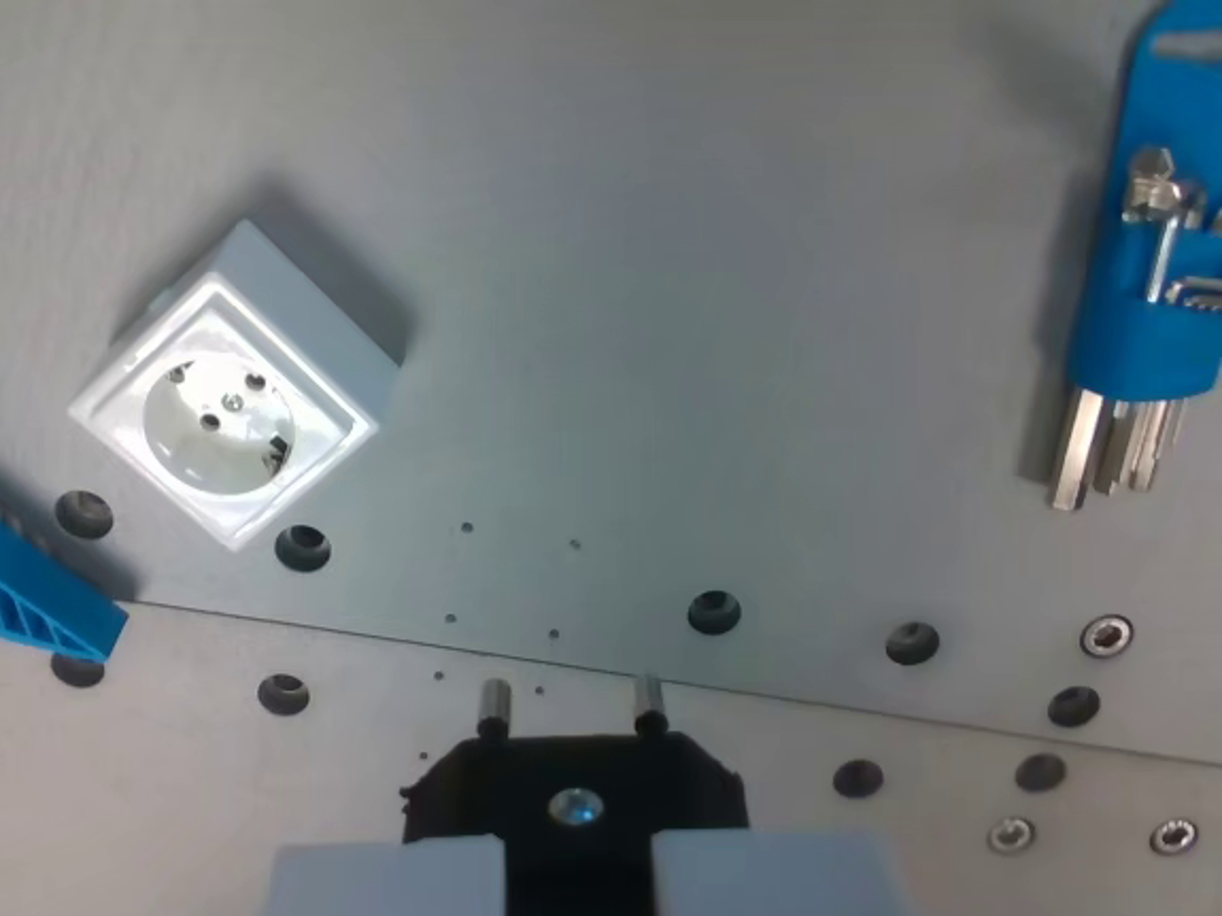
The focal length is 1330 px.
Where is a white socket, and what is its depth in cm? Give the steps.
Position in the image: (247, 383)
Edges: (150, 480), (328, 302)
Apparent size = sqrt((328 - 150)**2 + (480 - 302)**2) = 252 px
Physical size ~ 6.9 cm
Distance from the camera = focal length * physical size / apparent size = 1330 * 6.9 / 252 = 36.4 cm
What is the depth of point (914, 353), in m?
0.396
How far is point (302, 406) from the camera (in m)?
0.348
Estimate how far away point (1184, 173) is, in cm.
36.4
